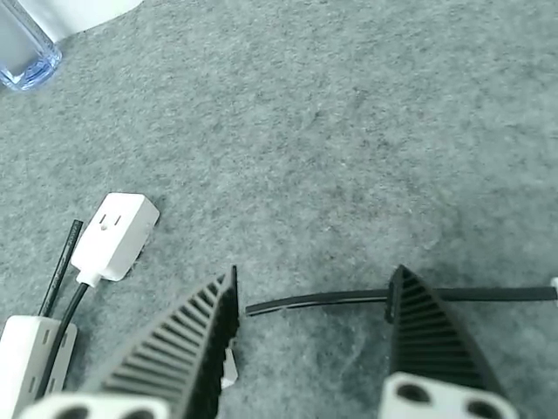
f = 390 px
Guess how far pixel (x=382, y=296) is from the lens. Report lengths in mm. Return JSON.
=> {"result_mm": 175}
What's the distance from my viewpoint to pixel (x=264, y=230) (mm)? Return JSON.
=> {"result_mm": 211}
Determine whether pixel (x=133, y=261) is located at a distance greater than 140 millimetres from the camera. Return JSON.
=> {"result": true}
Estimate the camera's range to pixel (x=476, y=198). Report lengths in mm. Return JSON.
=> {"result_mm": 188}
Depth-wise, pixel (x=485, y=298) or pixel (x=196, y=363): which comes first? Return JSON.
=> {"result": "pixel (x=196, y=363)"}
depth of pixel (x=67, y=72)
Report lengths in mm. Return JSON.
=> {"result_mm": 358}
